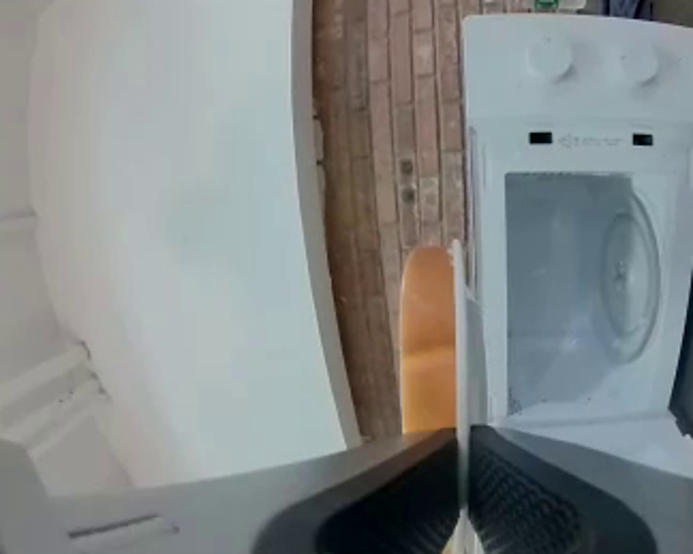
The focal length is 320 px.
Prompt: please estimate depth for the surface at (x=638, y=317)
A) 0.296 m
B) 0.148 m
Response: A)

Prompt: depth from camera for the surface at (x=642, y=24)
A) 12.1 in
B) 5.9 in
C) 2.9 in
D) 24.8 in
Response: B)

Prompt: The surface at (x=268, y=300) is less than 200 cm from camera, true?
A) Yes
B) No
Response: A)

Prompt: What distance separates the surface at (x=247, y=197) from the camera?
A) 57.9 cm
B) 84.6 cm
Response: B)

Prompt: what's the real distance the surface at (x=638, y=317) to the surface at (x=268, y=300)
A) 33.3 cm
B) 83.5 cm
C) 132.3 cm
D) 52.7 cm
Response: B)

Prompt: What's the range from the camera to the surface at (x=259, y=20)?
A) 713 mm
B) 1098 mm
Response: A)

